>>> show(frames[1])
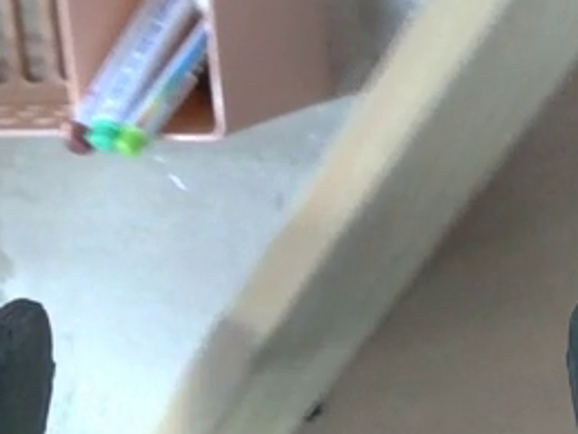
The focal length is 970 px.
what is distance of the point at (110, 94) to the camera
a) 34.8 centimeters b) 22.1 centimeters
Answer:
a
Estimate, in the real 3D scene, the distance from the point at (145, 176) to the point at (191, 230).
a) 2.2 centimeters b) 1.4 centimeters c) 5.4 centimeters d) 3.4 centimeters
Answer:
d
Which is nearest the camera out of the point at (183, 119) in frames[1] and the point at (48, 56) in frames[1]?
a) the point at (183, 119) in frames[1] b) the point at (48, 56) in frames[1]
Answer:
a
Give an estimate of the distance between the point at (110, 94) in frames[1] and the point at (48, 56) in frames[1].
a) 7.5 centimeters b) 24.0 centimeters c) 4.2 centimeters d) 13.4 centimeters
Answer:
d
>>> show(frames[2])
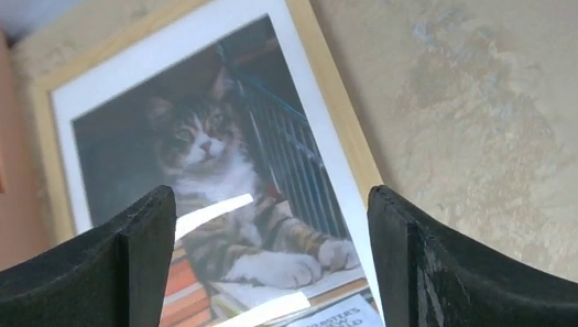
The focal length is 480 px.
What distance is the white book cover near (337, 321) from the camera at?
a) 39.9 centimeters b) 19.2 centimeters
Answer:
a
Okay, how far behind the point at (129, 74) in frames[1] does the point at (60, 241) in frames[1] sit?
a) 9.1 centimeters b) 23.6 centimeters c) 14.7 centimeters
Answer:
c
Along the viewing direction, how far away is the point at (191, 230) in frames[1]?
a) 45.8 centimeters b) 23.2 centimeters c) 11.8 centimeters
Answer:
a
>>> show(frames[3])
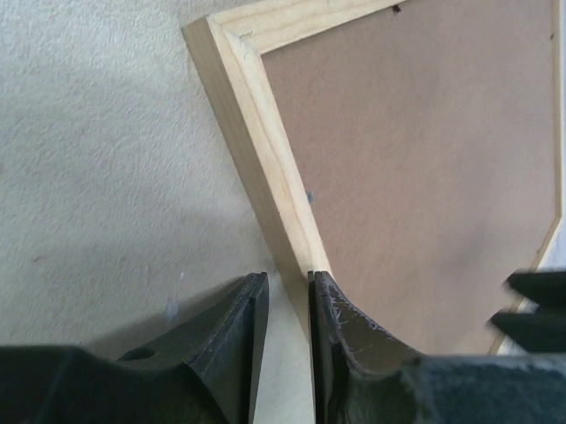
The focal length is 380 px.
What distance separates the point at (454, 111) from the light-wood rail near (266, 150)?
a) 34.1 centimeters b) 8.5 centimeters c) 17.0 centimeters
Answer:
c
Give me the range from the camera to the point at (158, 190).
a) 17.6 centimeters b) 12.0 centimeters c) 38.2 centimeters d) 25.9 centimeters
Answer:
b
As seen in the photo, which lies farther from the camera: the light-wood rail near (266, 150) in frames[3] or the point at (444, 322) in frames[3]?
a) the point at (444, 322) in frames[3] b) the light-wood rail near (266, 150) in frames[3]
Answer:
a
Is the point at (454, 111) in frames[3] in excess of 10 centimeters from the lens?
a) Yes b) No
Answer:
a
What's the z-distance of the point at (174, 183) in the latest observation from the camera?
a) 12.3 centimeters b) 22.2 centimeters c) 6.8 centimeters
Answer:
a
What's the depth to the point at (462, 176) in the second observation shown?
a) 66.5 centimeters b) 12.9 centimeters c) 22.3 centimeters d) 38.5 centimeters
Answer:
d
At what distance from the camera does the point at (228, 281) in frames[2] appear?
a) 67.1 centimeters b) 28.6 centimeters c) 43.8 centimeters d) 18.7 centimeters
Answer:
c
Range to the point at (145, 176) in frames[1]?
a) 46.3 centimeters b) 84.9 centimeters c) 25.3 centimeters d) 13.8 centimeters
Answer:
a
